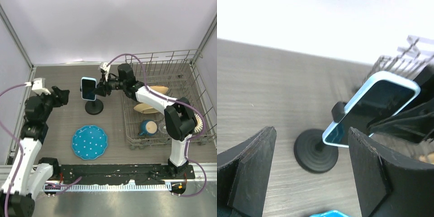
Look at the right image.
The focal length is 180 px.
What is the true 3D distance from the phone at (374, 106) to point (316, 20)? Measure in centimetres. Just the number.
43.8

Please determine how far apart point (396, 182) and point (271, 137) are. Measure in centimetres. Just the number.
9.5

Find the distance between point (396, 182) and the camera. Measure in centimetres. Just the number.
6.8

